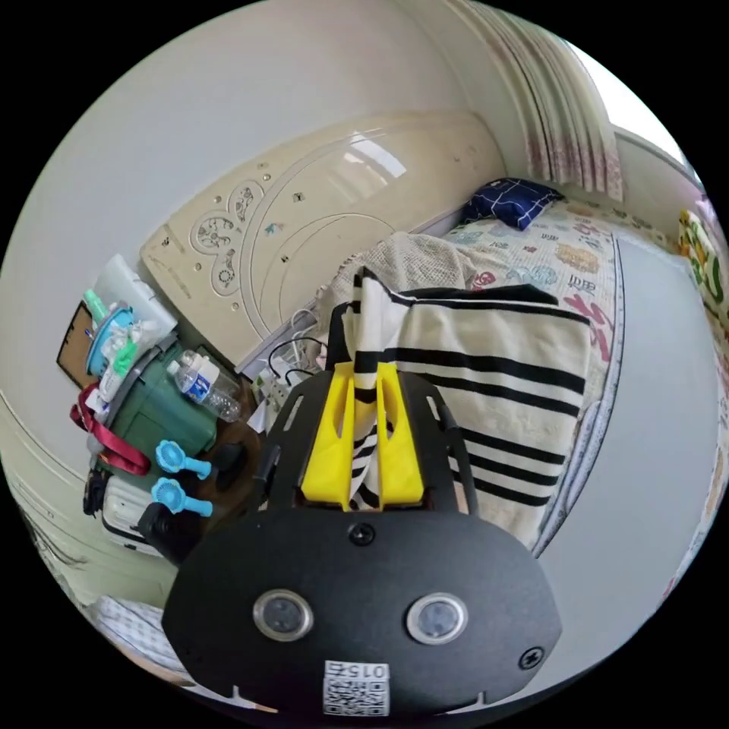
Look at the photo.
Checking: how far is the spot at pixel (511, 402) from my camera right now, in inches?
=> The spot at pixel (511, 402) sits about 5.6 inches away.
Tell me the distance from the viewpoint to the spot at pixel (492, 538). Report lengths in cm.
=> Approximately 4.0 centimetres.
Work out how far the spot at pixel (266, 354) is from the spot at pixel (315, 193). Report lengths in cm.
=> approx 59.4 centimetres
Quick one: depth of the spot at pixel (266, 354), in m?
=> Roughly 0.731 metres.
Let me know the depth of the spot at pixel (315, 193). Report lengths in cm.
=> Close to 57.1 centimetres.
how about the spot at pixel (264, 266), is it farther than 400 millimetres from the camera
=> Yes.
